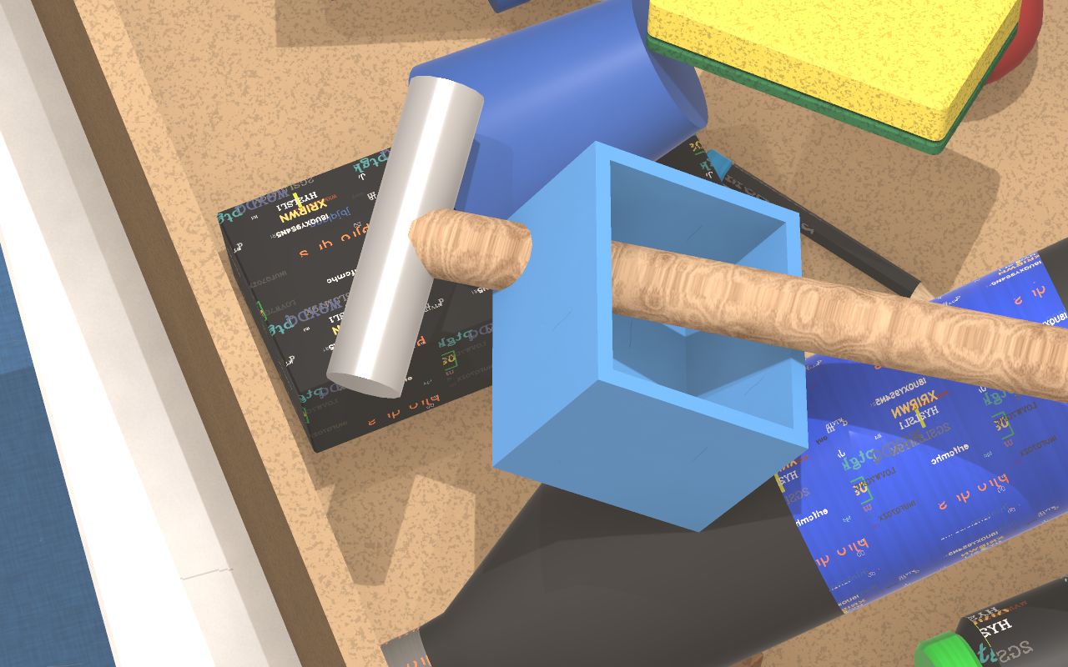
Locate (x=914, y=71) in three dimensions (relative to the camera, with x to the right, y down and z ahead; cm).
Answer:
(13.2, -9.1, 167.2)

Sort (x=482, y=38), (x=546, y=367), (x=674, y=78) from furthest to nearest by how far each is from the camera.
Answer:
(x=482, y=38), (x=674, y=78), (x=546, y=367)

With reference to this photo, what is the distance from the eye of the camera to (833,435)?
5.448 ft

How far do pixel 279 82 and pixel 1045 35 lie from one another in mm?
298

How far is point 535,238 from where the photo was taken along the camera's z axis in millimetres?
1646

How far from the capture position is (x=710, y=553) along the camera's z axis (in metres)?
1.66

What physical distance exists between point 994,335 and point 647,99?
181 millimetres

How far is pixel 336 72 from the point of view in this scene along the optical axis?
186.1cm

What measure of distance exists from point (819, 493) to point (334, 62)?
0.31 meters

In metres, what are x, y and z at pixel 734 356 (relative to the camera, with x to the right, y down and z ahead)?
(0.069, 0.008, 1.665)

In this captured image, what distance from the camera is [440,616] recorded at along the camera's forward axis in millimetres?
1711

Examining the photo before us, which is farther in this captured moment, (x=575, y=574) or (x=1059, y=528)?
(x=1059, y=528)

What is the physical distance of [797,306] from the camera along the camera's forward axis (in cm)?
161.6

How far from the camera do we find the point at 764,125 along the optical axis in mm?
1857

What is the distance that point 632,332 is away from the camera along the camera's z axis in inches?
66.37

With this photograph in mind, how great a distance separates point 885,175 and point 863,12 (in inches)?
6.69

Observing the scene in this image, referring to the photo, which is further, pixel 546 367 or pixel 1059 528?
pixel 1059 528
